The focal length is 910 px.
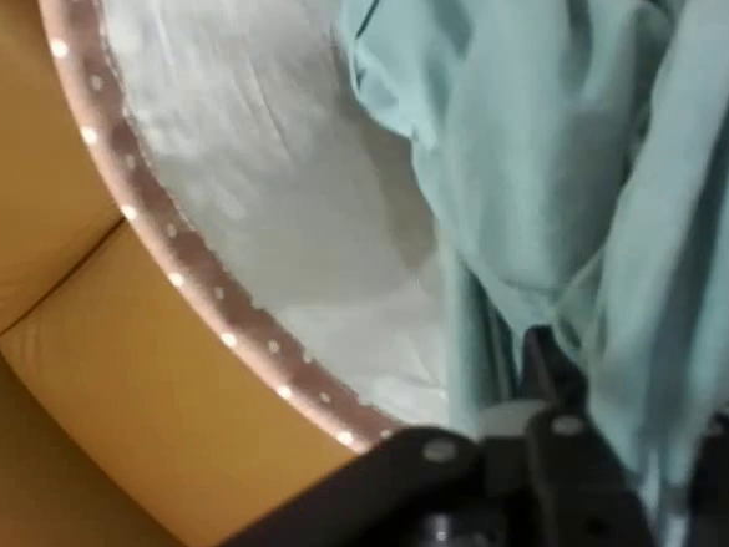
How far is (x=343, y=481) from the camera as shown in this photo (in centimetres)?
11.4

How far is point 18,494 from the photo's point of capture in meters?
1.208

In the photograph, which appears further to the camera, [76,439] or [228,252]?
[76,439]

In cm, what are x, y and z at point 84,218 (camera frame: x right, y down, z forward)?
(-30.0, -5.8, 101.0)

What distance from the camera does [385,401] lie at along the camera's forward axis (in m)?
0.331

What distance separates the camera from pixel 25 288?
1119 millimetres

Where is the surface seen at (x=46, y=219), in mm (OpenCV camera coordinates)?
(-347, -58, 1032)

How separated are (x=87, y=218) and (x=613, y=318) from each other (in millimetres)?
936

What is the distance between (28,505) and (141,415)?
20.2cm

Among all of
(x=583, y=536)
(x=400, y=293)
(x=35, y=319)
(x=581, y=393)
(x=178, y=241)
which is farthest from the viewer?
(x=35, y=319)

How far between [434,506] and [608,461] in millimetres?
25

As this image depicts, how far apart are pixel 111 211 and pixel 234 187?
0.702m

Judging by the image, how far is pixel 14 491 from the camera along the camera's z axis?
120.6 centimetres

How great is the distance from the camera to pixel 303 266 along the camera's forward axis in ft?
1.104

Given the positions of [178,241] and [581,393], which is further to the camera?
[178,241]

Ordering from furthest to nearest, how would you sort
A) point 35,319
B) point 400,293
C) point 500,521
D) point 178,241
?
point 35,319, point 400,293, point 178,241, point 500,521

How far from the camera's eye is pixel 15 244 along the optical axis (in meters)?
1.073

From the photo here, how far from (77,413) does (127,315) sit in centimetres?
22.4

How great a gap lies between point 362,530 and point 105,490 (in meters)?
1.243

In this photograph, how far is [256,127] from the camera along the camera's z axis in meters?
0.342

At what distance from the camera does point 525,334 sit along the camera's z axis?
16.0 centimetres

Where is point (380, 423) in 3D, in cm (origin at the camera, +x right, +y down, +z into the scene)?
(0.6, 5.3, 32.5)
